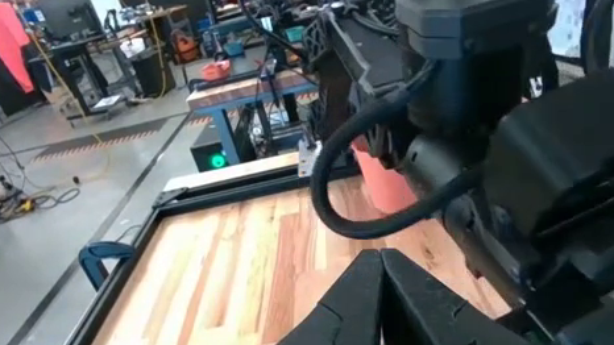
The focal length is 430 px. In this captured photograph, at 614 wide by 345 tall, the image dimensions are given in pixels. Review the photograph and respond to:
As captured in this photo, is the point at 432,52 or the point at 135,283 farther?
the point at 135,283

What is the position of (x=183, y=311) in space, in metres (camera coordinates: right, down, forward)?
(-0.165, 0.189, 0.583)

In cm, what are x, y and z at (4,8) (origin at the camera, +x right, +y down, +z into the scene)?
(-318.0, -172.7, 488.0)

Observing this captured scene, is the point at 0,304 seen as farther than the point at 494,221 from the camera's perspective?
Yes

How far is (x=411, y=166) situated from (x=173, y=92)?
6.080 meters

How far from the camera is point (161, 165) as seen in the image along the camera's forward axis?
385.5cm

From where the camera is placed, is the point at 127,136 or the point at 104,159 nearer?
the point at 104,159

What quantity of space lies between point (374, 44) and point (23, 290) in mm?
2885

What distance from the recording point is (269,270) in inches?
24.26

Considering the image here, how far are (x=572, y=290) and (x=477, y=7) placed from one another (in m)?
0.114

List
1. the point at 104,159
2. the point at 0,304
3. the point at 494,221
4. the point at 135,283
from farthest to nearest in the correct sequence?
the point at 104,159 > the point at 0,304 > the point at 135,283 > the point at 494,221

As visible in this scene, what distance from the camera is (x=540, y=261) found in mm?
150

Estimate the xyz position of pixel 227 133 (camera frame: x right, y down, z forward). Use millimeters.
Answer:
(-345, -169, 1935)

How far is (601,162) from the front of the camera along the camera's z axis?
0.408ft

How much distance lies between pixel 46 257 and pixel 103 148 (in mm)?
2053

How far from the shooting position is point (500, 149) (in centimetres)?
15.2

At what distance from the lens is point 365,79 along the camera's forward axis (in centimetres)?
31.0

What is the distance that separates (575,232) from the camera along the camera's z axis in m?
0.152

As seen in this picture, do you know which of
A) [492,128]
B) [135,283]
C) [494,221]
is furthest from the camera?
[135,283]

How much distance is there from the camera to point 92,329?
586 mm

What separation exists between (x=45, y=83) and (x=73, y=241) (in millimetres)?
3440

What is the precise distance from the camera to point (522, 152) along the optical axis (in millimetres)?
140

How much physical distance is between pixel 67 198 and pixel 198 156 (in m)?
1.847
